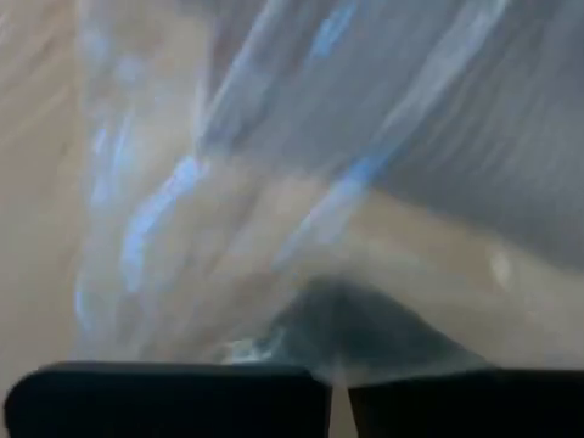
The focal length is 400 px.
Q: Depth check: which is nearer the camera, the spot at (567, 180) or the spot at (222, 74)?
A: the spot at (222, 74) B: the spot at (567, 180)
A: A
Q: So how far away from us is the spot at (477, 163) in this picture?
A: 23 centimetres B: 13 centimetres
A: B
Q: What is the Euclidean distance between the spot at (38, 239) and the spot at (567, 180)?
A: 76 centimetres B: 167 centimetres C: 16 centimetres D: 35 centimetres
A: C
Q: Can you tell how far the spot at (66, 21) is from the camera?
A: 20 centimetres B: 9 centimetres
A: B
Q: The spot at (23, 161) to the spot at (450, 228), how far?
A: 22 centimetres B: 40 centimetres C: 12 centimetres D: 6 centimetres
A: C
Q: Compute the norm of the vector from the spot at (222, 74) to the spot at (66, 21).
A: 8 centimetres B: 4 centimetres
A: B
